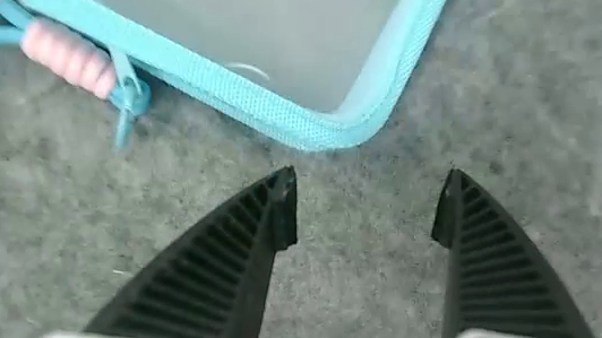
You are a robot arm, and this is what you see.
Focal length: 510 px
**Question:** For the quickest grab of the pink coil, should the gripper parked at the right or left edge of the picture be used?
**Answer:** left

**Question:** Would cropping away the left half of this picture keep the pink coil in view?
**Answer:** no

